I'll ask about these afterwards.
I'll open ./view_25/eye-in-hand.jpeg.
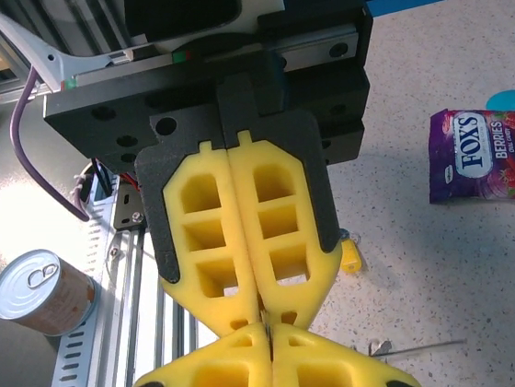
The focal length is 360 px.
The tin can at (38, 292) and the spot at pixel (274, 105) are 35.7 cm apart.
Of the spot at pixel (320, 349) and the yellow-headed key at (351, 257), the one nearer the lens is the spot at pixel (320, 349).
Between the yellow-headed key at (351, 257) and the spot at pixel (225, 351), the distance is 30.9 cm.
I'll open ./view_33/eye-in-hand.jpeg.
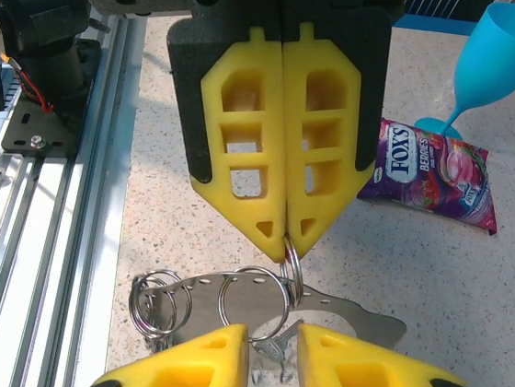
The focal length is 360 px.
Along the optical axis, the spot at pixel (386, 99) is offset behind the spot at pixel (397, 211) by 12.3 cm.
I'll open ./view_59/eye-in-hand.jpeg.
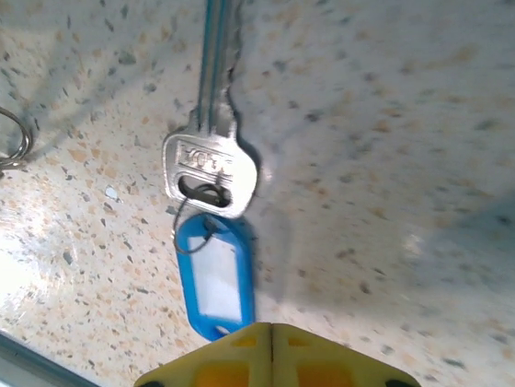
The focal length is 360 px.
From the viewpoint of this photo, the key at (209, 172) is 9.2 cm away.
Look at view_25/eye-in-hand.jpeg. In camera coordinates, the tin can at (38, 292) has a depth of 35.4 cm.
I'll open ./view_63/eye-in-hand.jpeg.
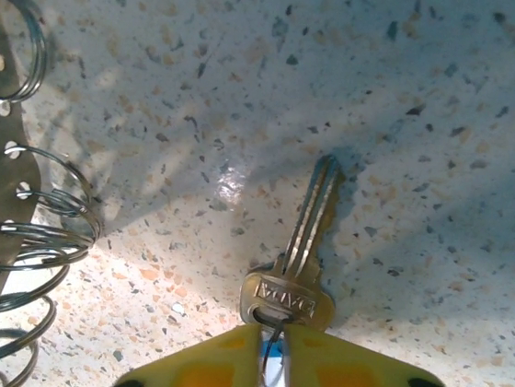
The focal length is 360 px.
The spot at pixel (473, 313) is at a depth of 8.4 cm.
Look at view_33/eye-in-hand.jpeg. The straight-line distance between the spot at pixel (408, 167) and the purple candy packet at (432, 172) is 2.8 cm.
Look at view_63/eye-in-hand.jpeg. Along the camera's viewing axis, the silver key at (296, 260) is 8.8 cm out.
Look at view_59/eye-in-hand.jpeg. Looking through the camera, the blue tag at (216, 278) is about 10.3 cm away.
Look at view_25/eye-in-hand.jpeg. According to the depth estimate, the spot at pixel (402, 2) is 65.4 cm from the camera.
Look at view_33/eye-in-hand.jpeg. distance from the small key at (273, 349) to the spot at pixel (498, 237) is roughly 30.5 cm
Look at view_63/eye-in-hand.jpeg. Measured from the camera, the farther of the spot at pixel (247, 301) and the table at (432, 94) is the spot at pixel (247, 301).
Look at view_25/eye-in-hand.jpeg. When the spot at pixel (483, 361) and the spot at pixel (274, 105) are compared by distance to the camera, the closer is the spot at pixel (274, 105).
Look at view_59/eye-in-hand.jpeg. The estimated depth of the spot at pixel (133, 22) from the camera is 8.2 cm.
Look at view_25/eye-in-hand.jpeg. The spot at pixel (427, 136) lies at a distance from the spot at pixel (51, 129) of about 59.8 cm.
